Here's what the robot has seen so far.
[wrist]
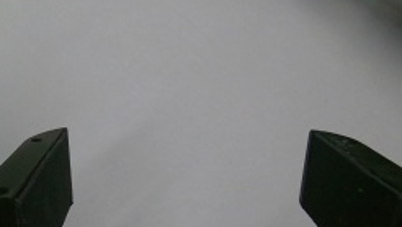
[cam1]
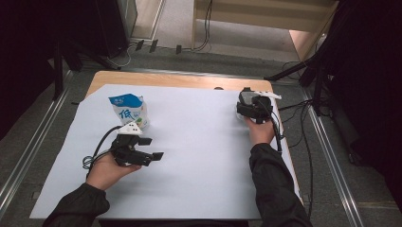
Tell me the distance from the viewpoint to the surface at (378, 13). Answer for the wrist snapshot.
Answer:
13.9 inches
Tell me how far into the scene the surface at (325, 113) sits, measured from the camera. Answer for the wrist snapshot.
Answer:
10.1 inches
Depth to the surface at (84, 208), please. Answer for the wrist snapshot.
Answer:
6.3 inches
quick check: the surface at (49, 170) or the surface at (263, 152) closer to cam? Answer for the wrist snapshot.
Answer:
The surface at (49, 170)
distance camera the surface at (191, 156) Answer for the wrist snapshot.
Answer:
7.8 inches
